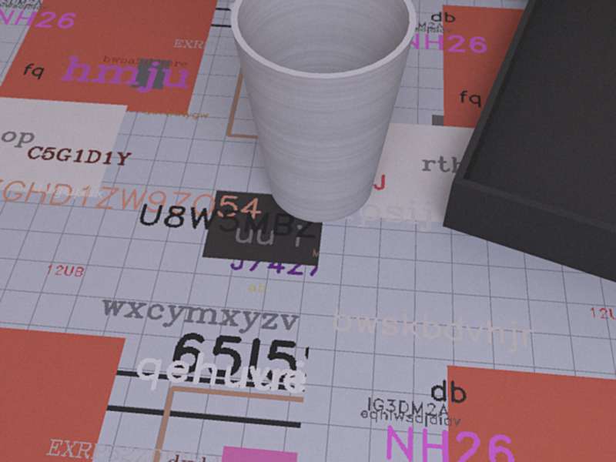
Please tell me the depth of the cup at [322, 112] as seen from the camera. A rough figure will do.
roughly 341 millimetres
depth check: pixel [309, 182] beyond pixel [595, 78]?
nope
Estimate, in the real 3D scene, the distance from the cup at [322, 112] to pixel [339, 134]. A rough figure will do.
roughly 19 millimetres
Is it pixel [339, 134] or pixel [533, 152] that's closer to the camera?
pixel [339, 134]
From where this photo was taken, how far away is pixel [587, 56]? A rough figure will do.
roughly 499 millimetres
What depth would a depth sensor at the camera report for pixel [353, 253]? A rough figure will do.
roughly 409 millimetres
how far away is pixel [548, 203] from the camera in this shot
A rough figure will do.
roughly 425 millimetres
